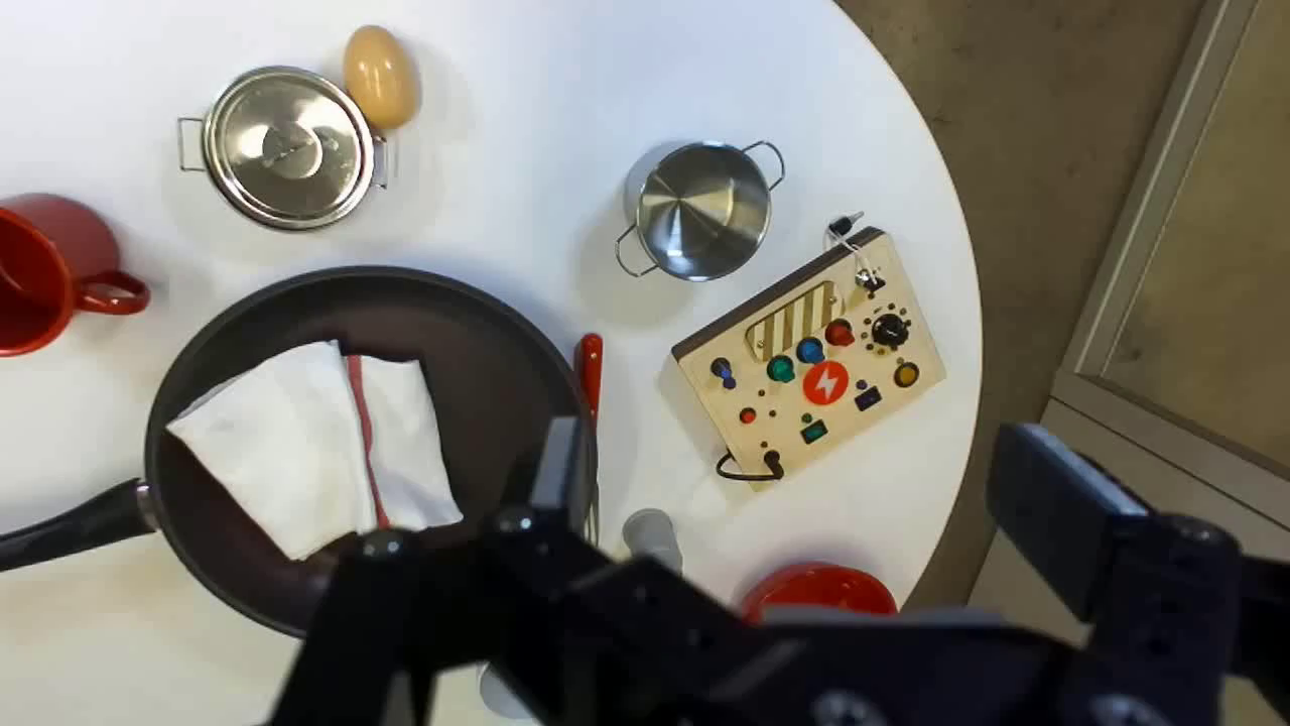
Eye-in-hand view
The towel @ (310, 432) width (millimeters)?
160 millimeters or so.
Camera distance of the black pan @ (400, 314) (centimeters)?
The camera is 54.6 centimeters from the black pan @ (400, 314).
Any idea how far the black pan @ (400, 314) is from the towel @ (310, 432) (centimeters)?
They're about 10.7 centimeters apart.
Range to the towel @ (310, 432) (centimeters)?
Somewhere near 53.7 centimeters.
